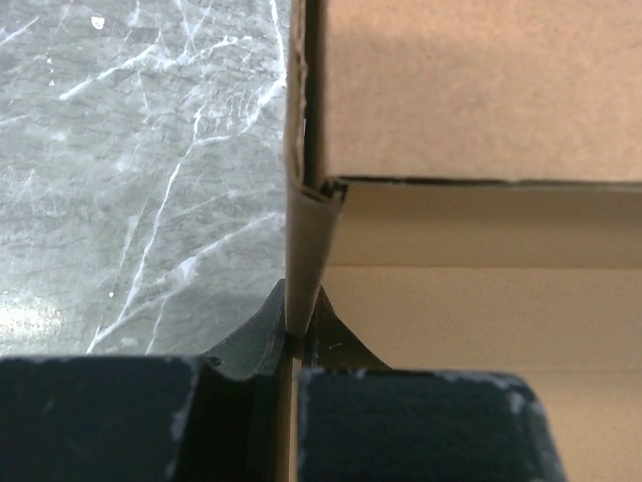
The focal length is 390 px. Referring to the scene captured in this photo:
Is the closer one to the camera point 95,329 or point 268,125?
point 95,329

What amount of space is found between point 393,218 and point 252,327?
92mm

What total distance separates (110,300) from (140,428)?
8.80 inches

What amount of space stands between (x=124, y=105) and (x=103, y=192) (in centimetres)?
6.5

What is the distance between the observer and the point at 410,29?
0.179ft

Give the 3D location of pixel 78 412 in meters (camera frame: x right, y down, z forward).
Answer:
(-0.019, 0.014, 0.031)

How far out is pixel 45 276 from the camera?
0.211 metres

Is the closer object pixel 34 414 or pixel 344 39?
pixel 34 414

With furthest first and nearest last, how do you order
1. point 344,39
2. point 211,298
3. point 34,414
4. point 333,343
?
1. point 211,298
2. point 333,343
3. point 344,39
4. point 34,414

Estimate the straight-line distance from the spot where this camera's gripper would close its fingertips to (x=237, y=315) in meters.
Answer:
0.130

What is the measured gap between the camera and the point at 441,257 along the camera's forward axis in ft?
0.687

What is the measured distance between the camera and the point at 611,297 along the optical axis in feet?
0.745

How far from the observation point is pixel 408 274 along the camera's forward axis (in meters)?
0.221

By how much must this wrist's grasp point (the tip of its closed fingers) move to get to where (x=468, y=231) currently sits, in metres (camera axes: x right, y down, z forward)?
(0.075, -0.023, 0.032)

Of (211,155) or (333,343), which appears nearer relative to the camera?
(333,343)

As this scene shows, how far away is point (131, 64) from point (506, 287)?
0.287 metres

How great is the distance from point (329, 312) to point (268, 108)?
26.2 cm

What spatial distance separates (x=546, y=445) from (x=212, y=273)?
0.821 ft

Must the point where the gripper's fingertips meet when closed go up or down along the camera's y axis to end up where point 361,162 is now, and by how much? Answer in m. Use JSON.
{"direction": "up", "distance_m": 0.028}

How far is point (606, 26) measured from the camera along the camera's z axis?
5.6 cm

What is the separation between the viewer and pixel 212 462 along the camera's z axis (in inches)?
1.69

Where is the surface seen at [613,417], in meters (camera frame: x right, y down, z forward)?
(0.162, 0.096, 0.215)

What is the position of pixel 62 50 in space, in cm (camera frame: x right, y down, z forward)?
(-16.5, -12.4, 25.0)

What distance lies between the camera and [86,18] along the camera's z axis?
264 mm

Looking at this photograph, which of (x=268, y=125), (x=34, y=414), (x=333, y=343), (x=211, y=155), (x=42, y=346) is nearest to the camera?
(x=34, y=414)

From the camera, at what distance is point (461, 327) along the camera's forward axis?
0.216 metres

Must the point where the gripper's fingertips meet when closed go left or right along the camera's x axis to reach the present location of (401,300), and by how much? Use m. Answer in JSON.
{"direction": "right", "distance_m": 0.051}
